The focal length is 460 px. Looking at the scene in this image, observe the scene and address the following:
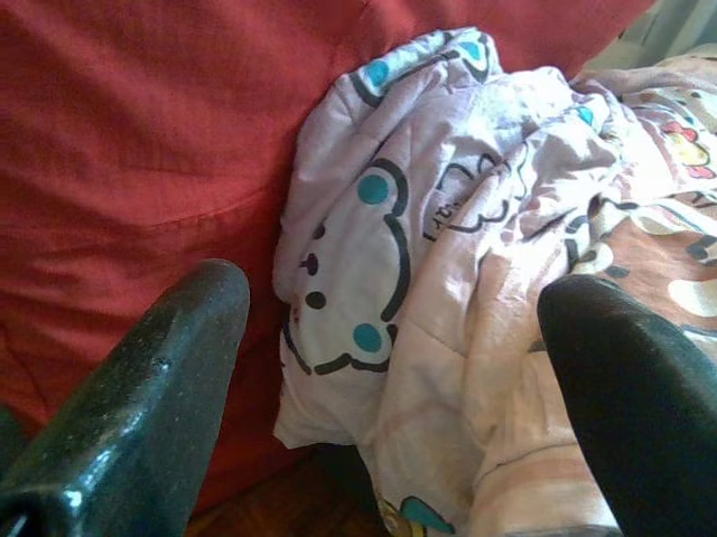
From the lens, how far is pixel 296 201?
414 millimetres

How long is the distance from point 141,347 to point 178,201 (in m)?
0.288

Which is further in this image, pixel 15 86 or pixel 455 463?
pixel 455 463

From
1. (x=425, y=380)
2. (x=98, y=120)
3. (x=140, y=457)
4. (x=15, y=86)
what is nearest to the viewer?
(x=140, y=457)

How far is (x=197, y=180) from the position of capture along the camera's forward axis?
12.99 inches

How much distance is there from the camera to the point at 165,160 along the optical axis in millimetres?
296

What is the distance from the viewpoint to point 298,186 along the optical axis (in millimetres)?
404

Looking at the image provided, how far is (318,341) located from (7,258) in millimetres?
238

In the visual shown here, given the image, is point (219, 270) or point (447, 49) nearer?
point (219, 270)

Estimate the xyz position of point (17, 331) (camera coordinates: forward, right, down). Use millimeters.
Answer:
(330, -255, 47)

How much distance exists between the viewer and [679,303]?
0.287 m

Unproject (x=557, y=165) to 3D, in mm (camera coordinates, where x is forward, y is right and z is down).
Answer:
(413, 175, -93)

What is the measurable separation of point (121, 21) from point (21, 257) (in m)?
0.166

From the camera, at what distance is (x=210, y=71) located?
269 mm

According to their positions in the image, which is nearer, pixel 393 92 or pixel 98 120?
pixel 98 120

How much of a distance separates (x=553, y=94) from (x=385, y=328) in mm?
296

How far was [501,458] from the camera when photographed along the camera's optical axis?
0.250 m

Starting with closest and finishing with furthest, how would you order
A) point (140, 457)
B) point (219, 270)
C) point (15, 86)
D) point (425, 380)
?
point (140, 457) → point (219, 270) → point (15, 86) → point (425, 380)

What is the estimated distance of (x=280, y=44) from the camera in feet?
0.964

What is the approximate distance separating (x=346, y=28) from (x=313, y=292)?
218mm

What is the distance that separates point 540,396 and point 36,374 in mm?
382

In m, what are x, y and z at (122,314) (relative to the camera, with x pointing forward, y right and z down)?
(0.362, -0.194, 0.038)

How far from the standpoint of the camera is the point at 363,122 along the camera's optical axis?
1.300 feet
